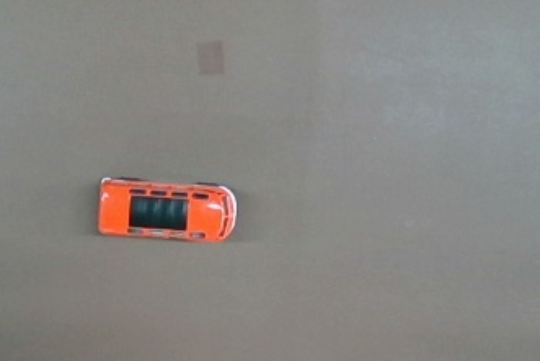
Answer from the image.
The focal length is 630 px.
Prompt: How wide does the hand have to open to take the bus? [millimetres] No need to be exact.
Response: 48 mm

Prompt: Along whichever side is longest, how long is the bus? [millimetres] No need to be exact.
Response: 117 mm

